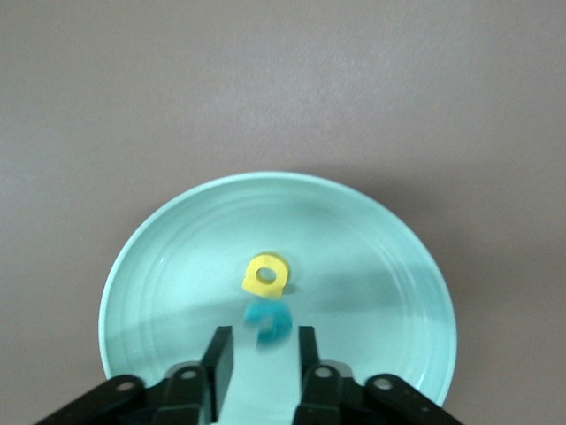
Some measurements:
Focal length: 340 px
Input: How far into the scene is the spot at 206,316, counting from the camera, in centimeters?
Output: ~20.9 centimetres
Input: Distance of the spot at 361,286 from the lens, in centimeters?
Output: ~19.8 centimetres
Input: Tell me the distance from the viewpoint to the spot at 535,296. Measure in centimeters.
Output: ~20.0 centimetres
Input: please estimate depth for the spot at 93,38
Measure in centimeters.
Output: ~18.7 centimetres
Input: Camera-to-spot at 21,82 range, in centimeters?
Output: ~19.4 centimetres
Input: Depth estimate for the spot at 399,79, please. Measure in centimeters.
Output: ~18.3 centimetres
